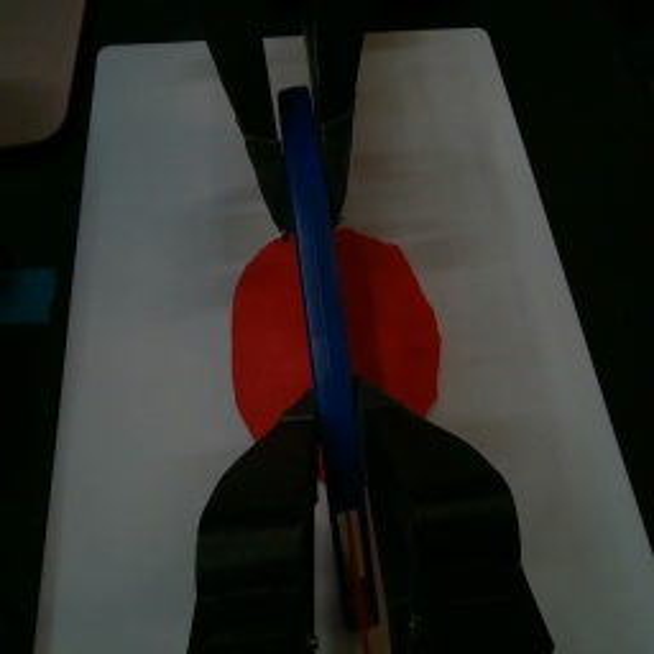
I want to know how far the point at (88, 282) is from the camera. Round it.
Answer:
19cm.
depth check: the point at (264, 550) vs the point at (558, 517), which is farther
Answer:
The point at (558, 517).
Estimate how far from the lens the point at (489, 519) is. Round it.
Answer:
7cm.
Between the point at (335, 468) and the point at (113, 185), how much farther out is the latter? Round it.
Answer:
9cm.
How far apart, point to point, are the point at (335, 468) and the point at (264, 550)? Round it.
Answer:
5cm.
Depth of the point at (228, 586) from the viewer? Round it.
Answer:
7cm.
